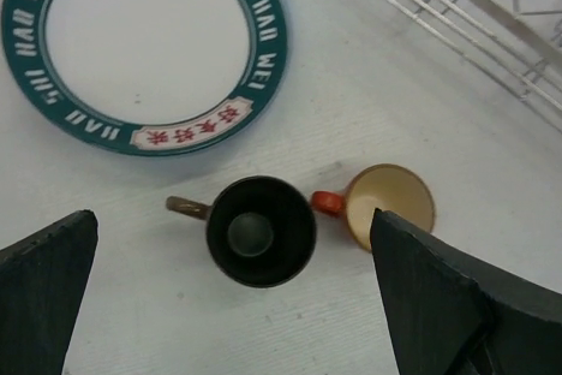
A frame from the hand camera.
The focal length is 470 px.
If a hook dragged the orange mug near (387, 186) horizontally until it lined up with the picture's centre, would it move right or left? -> left
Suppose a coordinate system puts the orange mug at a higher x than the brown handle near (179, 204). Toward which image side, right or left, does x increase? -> right
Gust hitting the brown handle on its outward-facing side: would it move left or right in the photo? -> right
